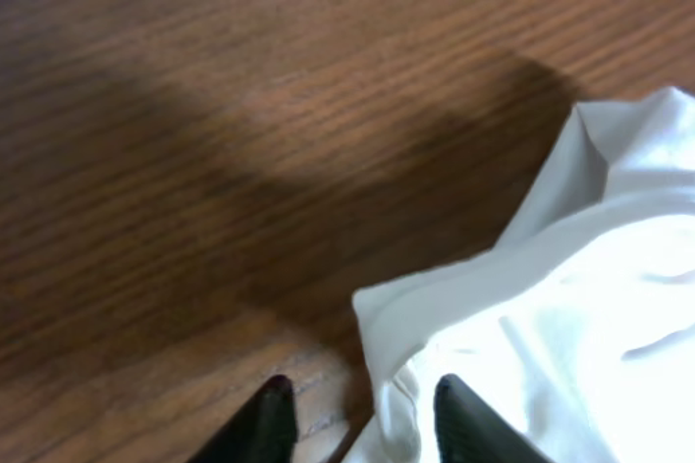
sideways alignment to the hemmed white fabric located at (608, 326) (centimetres) = 5.4 to the right
wrist image vertical delta from the tool axis to the hemmed white fabric (centimetres) = 1.4 up
